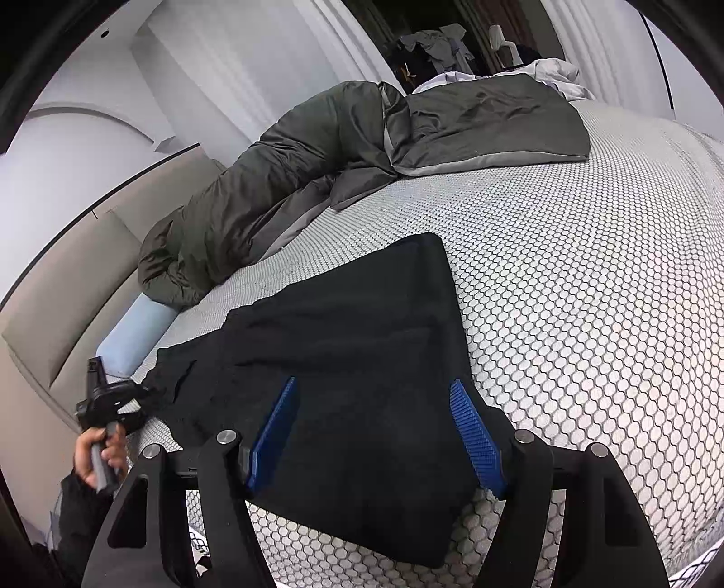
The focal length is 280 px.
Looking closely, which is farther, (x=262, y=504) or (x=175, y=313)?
(x=175, y=313)

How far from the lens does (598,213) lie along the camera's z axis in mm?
246

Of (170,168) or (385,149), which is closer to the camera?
(385,149)

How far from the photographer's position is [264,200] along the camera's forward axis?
719mm

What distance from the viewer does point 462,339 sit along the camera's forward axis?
0.206 m

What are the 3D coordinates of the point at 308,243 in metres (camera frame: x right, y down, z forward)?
(-0.153, -0.159, 0.644)

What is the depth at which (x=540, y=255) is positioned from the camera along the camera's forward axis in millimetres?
250

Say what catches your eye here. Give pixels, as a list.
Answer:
- black pants [344, 362]

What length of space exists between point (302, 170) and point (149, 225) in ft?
3.544

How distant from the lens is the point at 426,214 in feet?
1.454

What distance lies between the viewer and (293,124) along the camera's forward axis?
0.701 m

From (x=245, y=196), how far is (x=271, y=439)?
80.0 cm

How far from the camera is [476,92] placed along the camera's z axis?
65.8 centimetres

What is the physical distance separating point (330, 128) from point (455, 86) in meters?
0.491

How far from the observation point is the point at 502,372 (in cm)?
18.6

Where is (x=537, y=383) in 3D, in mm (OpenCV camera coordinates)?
(114, 51, 165)

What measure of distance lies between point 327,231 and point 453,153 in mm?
337

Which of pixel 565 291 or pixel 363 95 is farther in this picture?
pixel 363 95
